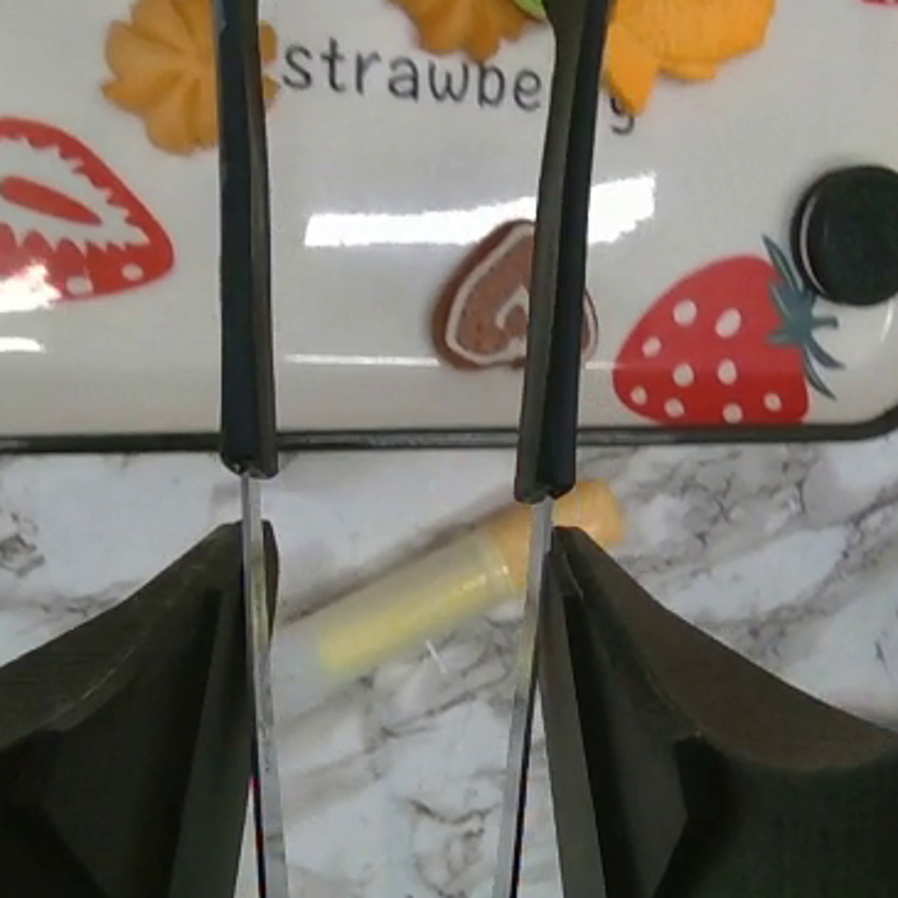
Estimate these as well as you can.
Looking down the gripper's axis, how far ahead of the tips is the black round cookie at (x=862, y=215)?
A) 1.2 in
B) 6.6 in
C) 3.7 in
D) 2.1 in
B)
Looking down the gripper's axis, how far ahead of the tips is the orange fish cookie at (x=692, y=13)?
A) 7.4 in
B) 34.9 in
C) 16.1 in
A)
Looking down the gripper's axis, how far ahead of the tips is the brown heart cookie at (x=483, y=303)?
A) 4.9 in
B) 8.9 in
A)
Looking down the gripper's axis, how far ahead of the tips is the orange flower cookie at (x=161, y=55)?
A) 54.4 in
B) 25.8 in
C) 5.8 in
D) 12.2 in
C)
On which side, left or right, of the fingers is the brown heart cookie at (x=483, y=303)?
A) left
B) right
B)
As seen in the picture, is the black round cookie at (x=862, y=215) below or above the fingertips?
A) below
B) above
B)
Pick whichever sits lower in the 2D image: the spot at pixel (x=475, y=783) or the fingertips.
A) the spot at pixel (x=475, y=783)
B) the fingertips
A)
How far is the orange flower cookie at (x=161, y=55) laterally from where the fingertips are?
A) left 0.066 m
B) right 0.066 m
A)
